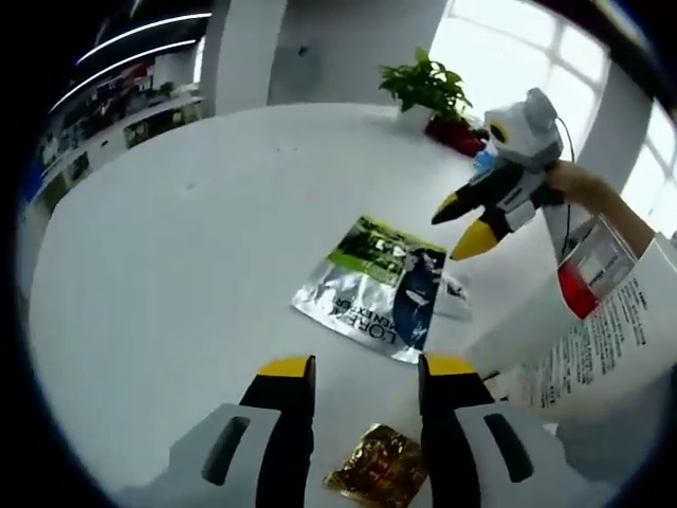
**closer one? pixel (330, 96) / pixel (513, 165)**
Of pixel (513, 165) and pixel (330, 96), the one nearer the lens is pixel (513, 165).

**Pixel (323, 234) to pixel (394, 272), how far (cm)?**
Taking depth into account, pixel (323, 234) and pixel (394, 272) are 9.0 cm apart.

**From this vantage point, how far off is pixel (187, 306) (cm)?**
Pixel (187, 306) is at a depth of 15.3 cm.

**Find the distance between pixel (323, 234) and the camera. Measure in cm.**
Pixel (323, 234) has a depth from the camera of 25.0 cm.

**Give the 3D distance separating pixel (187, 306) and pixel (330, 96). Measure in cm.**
Going straight from pixel (187, 306) to pixel (330, 96) covers 280.2 cm.

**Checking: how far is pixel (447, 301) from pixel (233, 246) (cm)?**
The distance separating pixel (447, 301) and pixel (233, 246) is roughly 23.3 cm.

